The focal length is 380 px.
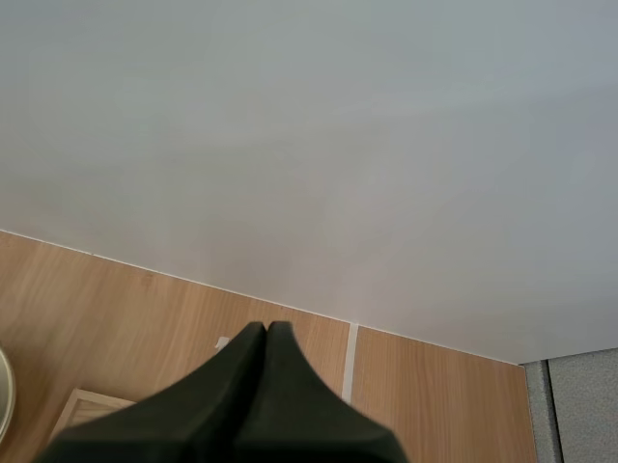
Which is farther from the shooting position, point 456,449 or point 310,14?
point 456,449

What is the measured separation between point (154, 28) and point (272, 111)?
0.215 feet

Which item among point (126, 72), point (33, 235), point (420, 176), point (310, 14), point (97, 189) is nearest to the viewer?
point (310, 14)

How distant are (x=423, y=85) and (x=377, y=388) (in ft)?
1.34

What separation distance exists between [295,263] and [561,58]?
273 millimetres

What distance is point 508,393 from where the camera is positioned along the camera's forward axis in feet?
1.71

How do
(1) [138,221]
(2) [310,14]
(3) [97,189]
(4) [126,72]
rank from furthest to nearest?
1. (1) [138,221]
2. (3) [97,189]
3. (4) [126,72]
4. (2) [310,14]

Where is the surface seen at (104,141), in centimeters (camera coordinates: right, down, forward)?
(-13.9, -6.3, 25.1)

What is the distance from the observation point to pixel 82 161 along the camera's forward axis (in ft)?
0.91

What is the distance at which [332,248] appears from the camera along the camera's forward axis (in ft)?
1.08

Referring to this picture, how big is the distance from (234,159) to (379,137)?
0.316ft

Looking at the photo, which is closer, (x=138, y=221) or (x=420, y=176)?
(x=420, y=176)

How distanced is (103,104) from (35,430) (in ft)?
1.13

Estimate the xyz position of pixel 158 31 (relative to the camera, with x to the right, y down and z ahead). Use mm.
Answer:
(-70, -93, 169)

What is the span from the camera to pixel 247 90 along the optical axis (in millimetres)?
190

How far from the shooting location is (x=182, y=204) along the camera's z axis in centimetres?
30.9

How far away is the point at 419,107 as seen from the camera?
18.1cm

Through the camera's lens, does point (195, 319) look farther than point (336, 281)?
Yes

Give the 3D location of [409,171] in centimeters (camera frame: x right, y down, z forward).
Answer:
(5.8, -3.8, 22.2)

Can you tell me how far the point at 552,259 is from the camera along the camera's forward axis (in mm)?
281

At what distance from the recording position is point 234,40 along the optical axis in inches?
6.56

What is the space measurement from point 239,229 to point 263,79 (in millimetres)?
168

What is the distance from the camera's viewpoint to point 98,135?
246mm
